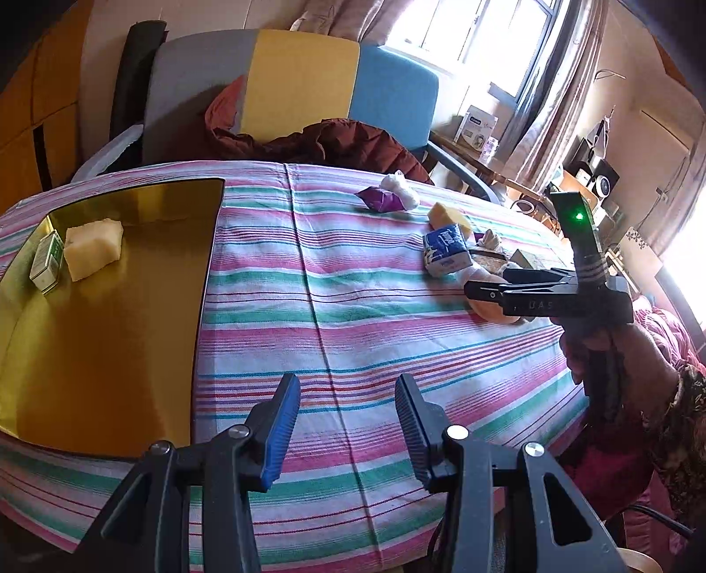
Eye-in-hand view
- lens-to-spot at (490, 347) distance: 259 millimetres.
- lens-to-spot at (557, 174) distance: 1437 millimetres.
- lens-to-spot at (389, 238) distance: 343 millimetres.
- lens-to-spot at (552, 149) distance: 1150 millimetres.
